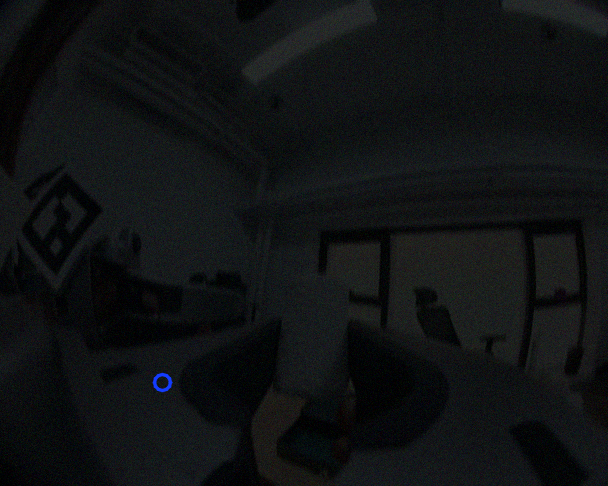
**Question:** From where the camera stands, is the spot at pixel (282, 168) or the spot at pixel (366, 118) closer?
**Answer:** That's the spot at pixel (366, 118).

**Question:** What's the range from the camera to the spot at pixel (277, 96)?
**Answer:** The depth is 5.1 feet.

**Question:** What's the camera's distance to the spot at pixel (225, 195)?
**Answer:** Its depth is about 7.7 feet.

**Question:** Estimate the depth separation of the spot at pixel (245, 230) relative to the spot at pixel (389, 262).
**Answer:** Close to 2.4 feet.

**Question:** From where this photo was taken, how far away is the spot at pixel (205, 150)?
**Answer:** It's 6.7 feet away.

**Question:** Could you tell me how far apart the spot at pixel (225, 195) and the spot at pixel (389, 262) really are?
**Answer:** About 8.0 feet apart.

